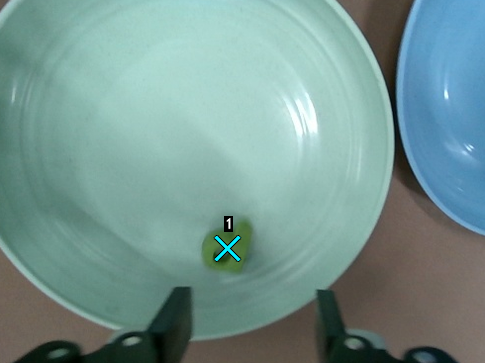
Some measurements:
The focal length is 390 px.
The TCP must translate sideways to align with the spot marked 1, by 0.02 meters left.
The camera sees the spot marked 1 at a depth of 0.22 meters.
